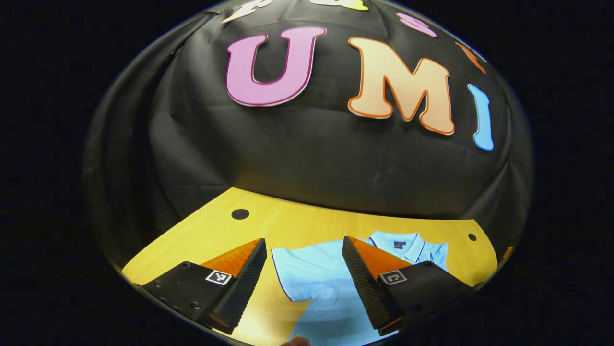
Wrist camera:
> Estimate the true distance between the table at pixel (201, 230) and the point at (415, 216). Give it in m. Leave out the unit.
0.659
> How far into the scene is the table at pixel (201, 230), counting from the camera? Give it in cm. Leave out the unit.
30.2
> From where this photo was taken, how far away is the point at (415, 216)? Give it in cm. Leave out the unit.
42.0
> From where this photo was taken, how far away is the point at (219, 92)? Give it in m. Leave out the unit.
0.335
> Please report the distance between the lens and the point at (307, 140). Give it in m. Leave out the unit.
0.366
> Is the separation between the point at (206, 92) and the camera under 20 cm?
Nope.
